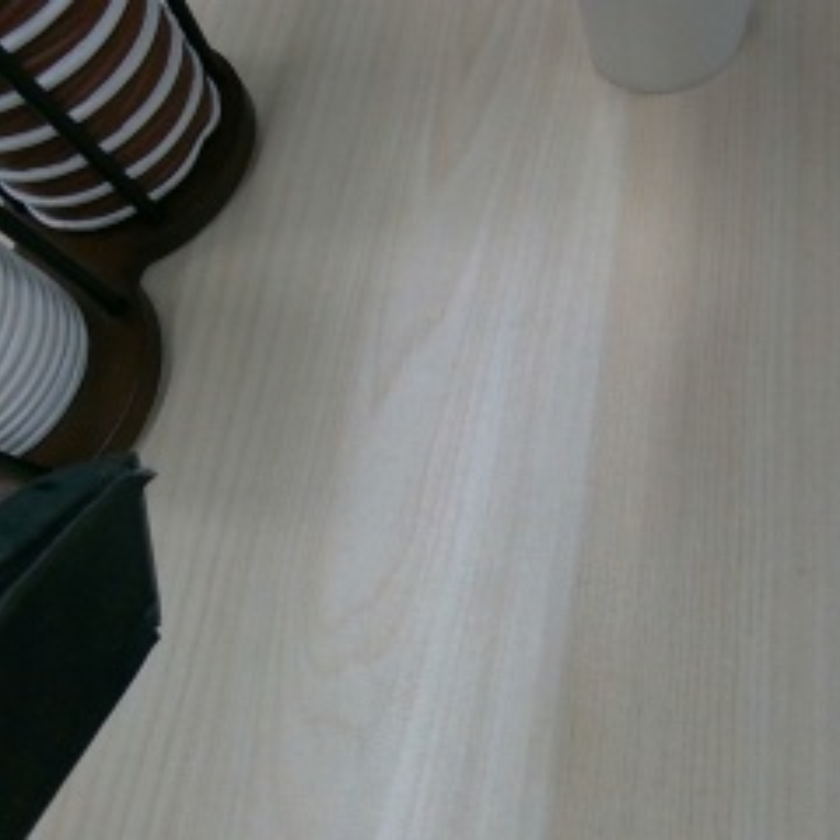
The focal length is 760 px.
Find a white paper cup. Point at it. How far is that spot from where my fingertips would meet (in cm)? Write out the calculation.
Where the fingertips would meet: pixel (526, 471), depth ≈ 11.4 cm
White paper cup: pixel (666, 43), depth ≈ 24.2 cm
Ahead = object depth - fingertip depth = 24.2 - 11.4 = 12.8 cm
Right of the fingertips ≈ 5.6 cm
Down from the fingertips ≈ -12.9 cm
Distance = √(ahead² + right² + down²) = √(12.8² + 5.6² + (-12.9)²) = 19.0 cm
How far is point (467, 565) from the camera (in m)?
0.219
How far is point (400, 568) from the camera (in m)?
0.223
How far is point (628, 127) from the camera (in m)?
0.260
